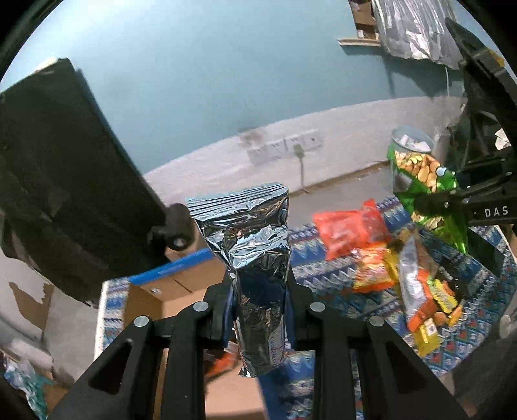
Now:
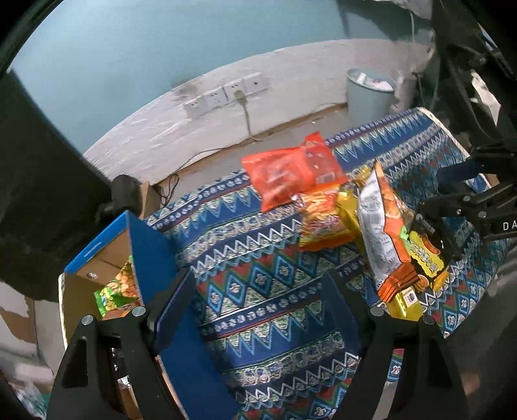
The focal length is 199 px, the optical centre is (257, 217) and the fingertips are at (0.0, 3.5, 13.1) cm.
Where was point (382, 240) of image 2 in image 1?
[414, 284]
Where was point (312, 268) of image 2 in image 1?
[361, 306]
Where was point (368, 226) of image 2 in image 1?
[405, 275]
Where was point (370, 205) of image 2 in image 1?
[408, 260]
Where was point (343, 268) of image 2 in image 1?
[383, 307]
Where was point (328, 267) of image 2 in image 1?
[372, 305]
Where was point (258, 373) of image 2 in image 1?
[311, 385]
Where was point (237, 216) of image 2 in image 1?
[306, 261]
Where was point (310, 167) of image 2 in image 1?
[365, 228]
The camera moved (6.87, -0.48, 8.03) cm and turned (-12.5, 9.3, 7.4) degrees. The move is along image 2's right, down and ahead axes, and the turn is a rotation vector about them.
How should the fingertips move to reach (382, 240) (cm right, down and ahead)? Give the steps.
Match in image 1: (414, 284)
Lens distortion: too large to triangulate
Depth by eye ≈ 17.5 cm
Right of the camera ≈ 12.9 cm
Down from the camera ≈ 2.3 cm
From the fingertips = (right, down, depth) − fingertips = (12.9, 2.3, 17.5) − (0.0, 3.5, 13.1) = (12.9, -1.2, 4.4) cm
Between the fingers? no
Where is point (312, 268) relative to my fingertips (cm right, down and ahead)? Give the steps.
Match in image 1: (361, 306)
Lens distortion: too large to triangulate
Depth by eye ≈ 25.8 cm
Right of the camera ≈ 7.5 cm
Down from the camera ≈ 7.0 cm
From the fingertips = (right, down, depth) − fingertips = (7.5, 7.0, 25.8) − (0.0, 3.5, 13.1) = (7.5, 3.5, 12.7) cm
Between the fingers? no
